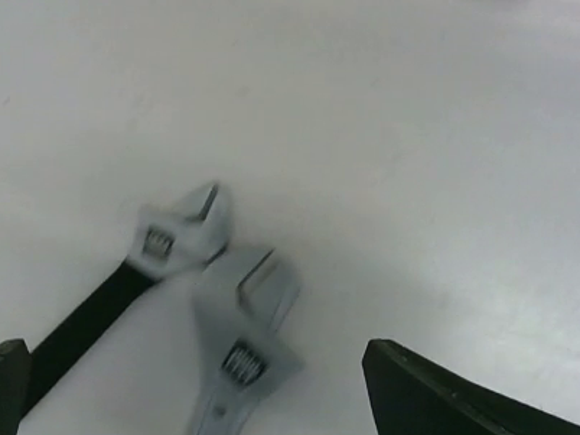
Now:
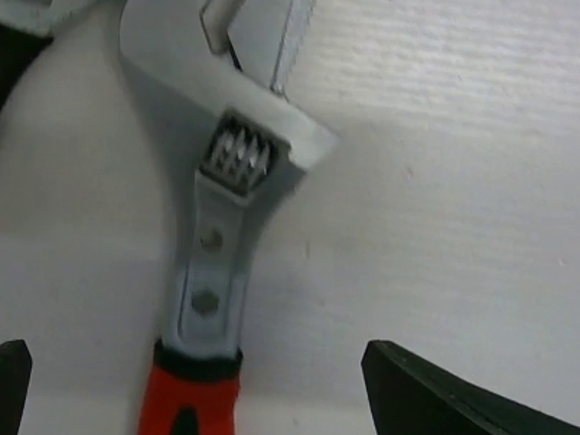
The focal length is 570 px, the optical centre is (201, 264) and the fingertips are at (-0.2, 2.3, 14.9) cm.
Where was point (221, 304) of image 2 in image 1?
out of view
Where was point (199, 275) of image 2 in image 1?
[207, 433]
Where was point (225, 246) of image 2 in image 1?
[226, 416]
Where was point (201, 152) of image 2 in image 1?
[222, 357]
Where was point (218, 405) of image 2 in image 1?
out of view
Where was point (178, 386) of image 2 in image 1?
out of view
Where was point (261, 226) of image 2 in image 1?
[250, 409]
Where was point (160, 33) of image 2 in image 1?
[215, 290]
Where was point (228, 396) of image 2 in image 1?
out of view
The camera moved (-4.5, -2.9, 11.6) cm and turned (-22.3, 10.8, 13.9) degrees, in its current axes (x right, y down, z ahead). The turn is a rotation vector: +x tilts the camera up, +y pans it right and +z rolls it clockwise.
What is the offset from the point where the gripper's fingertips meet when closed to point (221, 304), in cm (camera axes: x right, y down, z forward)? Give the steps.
Same point in image 1: out of view, so can't triangulate
Depth by eye ≈ 18.0 cm
Right of the camera = (x − centre x) × depth ÷ focal length = (221 − 201) × 18.0 ÷ 570 = 0.6 cm
Down from the camera = (y − centre y) × depth ÷ focal length = (304 − 264) × 18.0 ÷ 570 = 1.3 cm
From the fingertips = (right, down, depth) − fingertips = (0.6, 1.3, 18.0) − (-0.2, 2.3, 14.9) = (0.8, -1.0, 3.1) cm
Is that point where the fingertips would close? no
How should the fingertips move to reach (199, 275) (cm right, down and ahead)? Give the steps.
Same point in image 1: (207, 433)
Lens distortion: small
Corrected for the turn = (207, 433) rotated by (22.3, -10.8, -13.9) degrees = (113, 215)
Shift in x = 113 − 199 = -86 px
Pixels from centre = 113 − 201 = -88 px
Depth = (focal length × move right − pixels from centre × move ahead) ÷ shift = (570 × (-4.5) − (-88) × 11.6) ÷ (-86) = (-2565 − (-1020.8)) ÷ (-86) = -1544.2 ÷ (-86) = 18.0 cm
Right of the camera = (x − centre x) × depth ÷ focal length = (199 − 201) × 18.0 ÷ 570 = -0.1 cm
Down from the camera = (y − centre y) × depth ÷ focal length = (275 − 264) × 18.0 ÷ 570 = 0.3 cm
From the fingertips = (right, down, depth) − fingertips = (-0.1, 0.3, 18.0) − (-0.2, 2.3, 14.9) = (0.1, -2.0, 3.1) cm
Is that point where the fingertips would close? no
